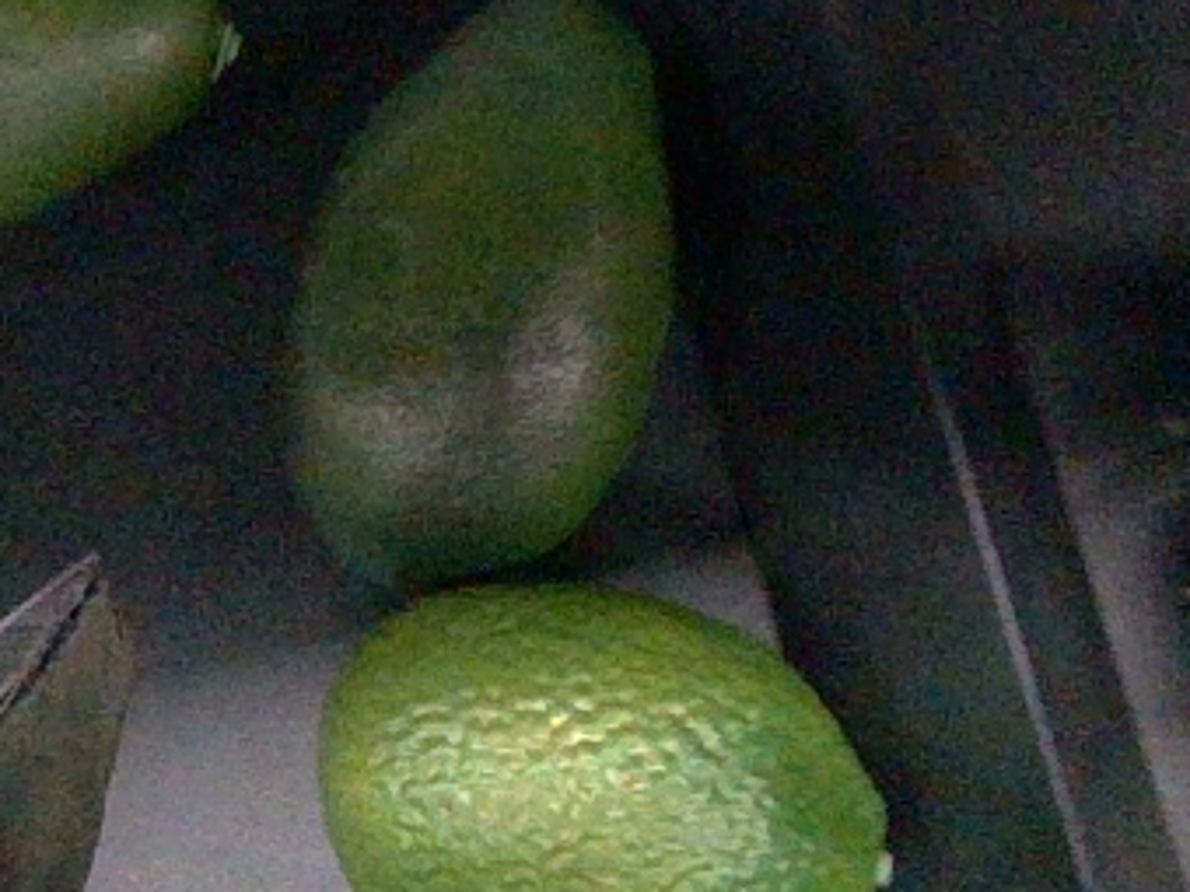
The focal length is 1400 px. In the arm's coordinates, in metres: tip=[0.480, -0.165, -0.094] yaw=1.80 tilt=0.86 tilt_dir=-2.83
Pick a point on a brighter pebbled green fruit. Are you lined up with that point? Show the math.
Brighter pebbled green fruit: pixel (607, 792)
Where the gripper would land if lowered vertically: (665, 672)
Gap right in the image ≈ -0.008 m
Gap up in the image ≈ -0.016 m
Image right, in the arm's axes = (cos(yaw), sin(yaw)) = (cos(1.80), sin(1.80)) = (-0.227, 0.974)
Image up, in the arm's axes = (-sin(yaw), cos(yaw)) = (-0.974, -0.227)
Move = gap right · image right + gap up · image up = -0.008 · (-0.227, 0.974) + (-0.016) · (-0.974, -0.227) = (0.017, -0.004) m
Target = tip + move = (0.480, -0.165) + (0.017, -0.004) = (0.497, -0.169) m
Length of the move = √(0.017² + (-0.004)²) = 0.017 m
Lined up (within 0.02 m)? 0.017 < 0.02, so yes
